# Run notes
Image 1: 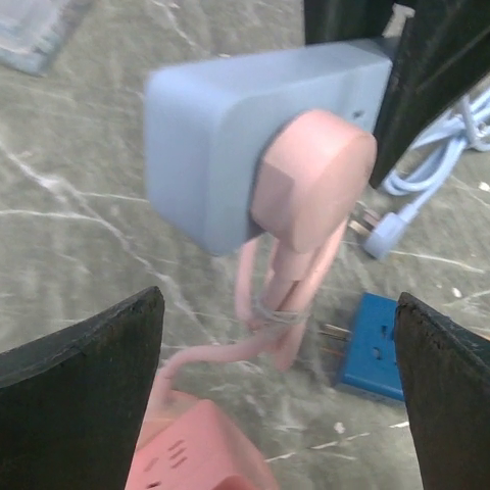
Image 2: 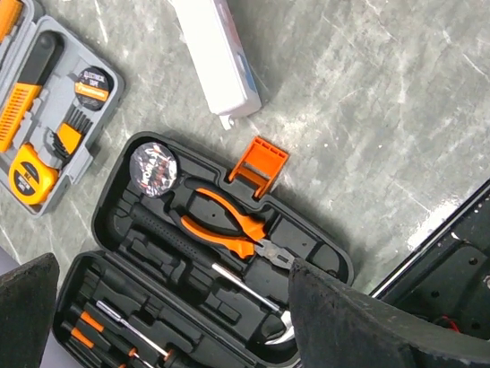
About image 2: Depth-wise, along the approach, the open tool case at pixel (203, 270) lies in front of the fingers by 136 mm.
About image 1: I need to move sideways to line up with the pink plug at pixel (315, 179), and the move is 10 mm right.
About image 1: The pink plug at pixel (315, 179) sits 100 mm from the camera.
